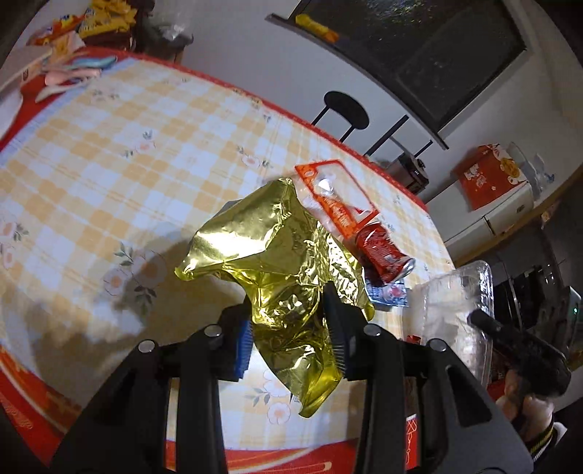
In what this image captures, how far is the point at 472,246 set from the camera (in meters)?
1.535

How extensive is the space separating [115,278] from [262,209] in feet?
0.542

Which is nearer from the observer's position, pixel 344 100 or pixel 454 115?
pixel 344 100

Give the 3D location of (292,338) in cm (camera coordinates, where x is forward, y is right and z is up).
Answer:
(10.4, 0.0, -5.2)

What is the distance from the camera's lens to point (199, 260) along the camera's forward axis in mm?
94

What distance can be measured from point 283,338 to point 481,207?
190.8 cm

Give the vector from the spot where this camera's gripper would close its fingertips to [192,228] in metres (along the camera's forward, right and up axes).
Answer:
(0.104, -0.111, 0.041)

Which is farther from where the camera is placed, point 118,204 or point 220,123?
point 220,123

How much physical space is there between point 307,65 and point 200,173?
1102mm

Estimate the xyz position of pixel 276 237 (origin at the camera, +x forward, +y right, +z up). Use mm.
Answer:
(121, -8, -2)

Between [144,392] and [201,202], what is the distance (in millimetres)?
240

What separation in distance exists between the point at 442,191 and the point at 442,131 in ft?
2.020

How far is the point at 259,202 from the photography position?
129 millimetres

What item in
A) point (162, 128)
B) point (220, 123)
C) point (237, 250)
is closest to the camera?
point (237, 250)

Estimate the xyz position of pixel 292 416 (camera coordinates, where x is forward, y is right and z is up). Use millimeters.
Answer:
(178, 0, -193)

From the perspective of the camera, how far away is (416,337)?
30.6 cm

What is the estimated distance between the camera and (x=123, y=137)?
232 mm

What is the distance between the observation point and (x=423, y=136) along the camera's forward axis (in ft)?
4.477

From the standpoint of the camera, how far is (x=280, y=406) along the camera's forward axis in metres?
0.181

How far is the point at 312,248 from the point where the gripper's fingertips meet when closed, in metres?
0.029

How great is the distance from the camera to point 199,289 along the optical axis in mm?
206

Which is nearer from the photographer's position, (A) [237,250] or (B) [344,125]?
(A) [237,250]

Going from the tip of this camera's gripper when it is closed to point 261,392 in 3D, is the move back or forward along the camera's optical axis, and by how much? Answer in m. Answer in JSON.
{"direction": "forward", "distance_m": 0.050}

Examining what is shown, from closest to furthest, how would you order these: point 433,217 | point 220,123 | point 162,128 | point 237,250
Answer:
point 237,250, point 162,128, point 220,123, point 433,217

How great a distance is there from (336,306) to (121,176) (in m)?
0.275

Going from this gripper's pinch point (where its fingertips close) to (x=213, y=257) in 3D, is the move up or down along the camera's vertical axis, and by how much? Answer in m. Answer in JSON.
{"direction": "up", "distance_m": 0.024}

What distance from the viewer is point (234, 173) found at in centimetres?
30.9
